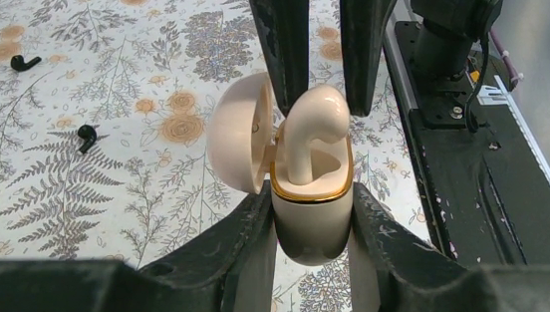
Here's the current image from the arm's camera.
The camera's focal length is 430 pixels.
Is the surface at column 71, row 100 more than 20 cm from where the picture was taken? Yep.
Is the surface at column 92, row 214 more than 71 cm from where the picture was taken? Nope.
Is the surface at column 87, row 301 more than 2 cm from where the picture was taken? Yep.
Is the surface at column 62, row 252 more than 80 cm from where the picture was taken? Nope.
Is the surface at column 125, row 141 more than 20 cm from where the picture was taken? Yep.
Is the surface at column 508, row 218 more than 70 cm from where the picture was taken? Nope.
